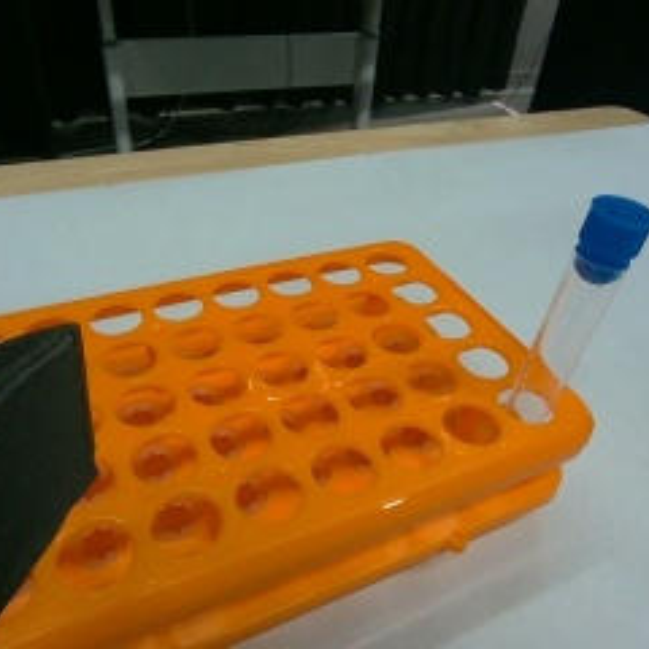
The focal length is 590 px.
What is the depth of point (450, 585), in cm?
19.2
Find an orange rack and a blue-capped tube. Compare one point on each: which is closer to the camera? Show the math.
Orange rack: at (315, 450), depth ≈ 17.0 cm
Blue-capped tube: at (617, 223), depth ≈ 14.5 cm
Comparison: 14.5 < 17.0
Closer: blue-capped tube
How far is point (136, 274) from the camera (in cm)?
31.4
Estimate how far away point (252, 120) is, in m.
2.202
